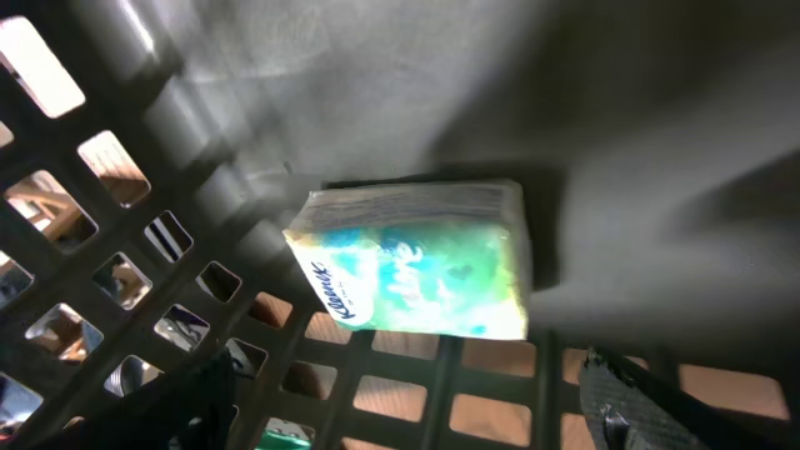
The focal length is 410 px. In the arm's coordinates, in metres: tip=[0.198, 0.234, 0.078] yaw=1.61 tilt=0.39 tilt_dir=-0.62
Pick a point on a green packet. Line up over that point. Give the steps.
Green packet: at (413, 251)
Spot straight below the gripper: (429, 260)
Error right in the image ≈ -0.006 m
Error up in the image ≈ 0.002 m
Image right, in the arm's axes = (cos(yaw), sin(yaw)) = (cos(1.61), sin(1.61)) = (-0.039, 0.999)
Image up, in the arm's axes = (-sin(yaw), cos(yaw)) = (-0.999, -0.039)
Move = error right × image right + error up × image up = -0.006 × (-0.039, 0.999) + 0.002 × (-0.999, -0.039) = (-0.002, -0.006) m
New position = tip + move = (0.198, 0.234) + (-0.002, -0.006) = (0.196, 0.228) m
Length of the move = √((-0.002)² + (-0.006)²) = 0.006 m
Already lined up (within 0.02 m)? 0.006 < 0.02, so yes
